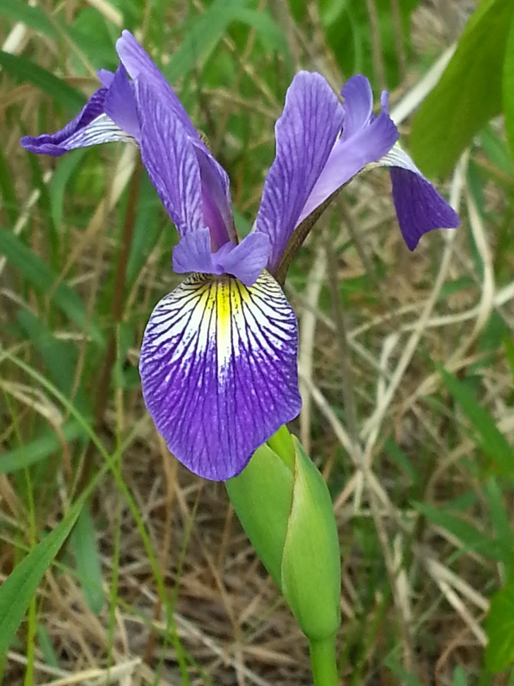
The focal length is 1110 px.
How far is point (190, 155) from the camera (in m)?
0.239
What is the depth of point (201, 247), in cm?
23.0
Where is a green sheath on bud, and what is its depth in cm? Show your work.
Location: (292, 529)
Edges: (265, 445), (326, 637)
Size in pixels = sqrt((326 - 265)^2 + (637 - 445)^2) = 201 px
Actual size: about 4.5 cm
Distance = focal length * actual size / size in pixels = 1110 * 4.5 / 201 = 24.9 cm
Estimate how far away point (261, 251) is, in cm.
23.3
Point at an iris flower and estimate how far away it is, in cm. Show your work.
Location: (227, 274)
Edges: (209, 477), (295, 75)
Size in pixels = sqrt((295 - 209)^2 + (477 - 75)^2) = 411 px
Actual size: about 8.8 cm
Distance = focal length * actual size / size in pixels = 1110 * 8.8 / 411 = 23.8 cm
